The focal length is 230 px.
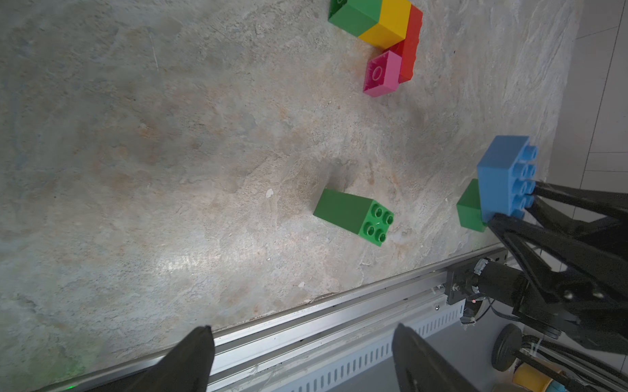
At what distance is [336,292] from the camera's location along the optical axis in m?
0.292

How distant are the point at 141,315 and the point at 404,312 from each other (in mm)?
353

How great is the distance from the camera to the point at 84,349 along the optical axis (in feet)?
0.539

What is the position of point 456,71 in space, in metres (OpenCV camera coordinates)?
(0.201, -0.165, 0.340)

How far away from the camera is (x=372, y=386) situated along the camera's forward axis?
0.354m

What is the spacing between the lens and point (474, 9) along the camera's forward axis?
1.107 feet

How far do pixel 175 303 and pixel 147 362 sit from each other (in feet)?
0.173

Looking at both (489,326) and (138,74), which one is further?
(489,326)

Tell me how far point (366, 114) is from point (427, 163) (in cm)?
13.3

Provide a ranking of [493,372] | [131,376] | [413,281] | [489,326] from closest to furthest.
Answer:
[131,376]
[413,281]
[489,326]
[493,372]

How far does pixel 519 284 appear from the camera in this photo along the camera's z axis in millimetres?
395

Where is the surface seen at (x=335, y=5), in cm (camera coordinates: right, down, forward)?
(2.0, -16.9, 22.5)

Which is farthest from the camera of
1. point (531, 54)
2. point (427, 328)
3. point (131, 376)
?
point (531, 54)

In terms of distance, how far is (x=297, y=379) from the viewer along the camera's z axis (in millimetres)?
274

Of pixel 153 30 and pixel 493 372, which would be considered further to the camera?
pixel 493 372

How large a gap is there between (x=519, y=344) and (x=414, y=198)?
58.4 centimetres

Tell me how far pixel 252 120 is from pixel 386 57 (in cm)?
15.3

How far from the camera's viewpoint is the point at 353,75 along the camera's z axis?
25.3 cm

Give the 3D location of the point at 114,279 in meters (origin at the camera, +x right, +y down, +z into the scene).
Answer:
(-0.158, 0.061, 0.169)

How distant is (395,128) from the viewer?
29.7cm

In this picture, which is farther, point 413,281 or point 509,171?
point 413,281

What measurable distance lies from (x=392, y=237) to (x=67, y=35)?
361 millimetres

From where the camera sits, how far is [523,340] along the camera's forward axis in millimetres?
628
